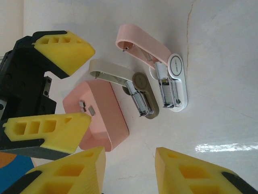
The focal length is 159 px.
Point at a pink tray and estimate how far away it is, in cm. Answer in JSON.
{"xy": [109, 125], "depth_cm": 25.5}
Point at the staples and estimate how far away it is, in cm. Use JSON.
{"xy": [91, 110], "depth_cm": 36.2}
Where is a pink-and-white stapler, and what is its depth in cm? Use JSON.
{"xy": [169, 77], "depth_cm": 16.5}
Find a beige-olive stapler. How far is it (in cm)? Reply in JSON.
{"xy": [137, 91], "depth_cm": 20.7}
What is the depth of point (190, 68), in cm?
16.5
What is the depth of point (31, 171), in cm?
6.2
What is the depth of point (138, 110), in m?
0.219
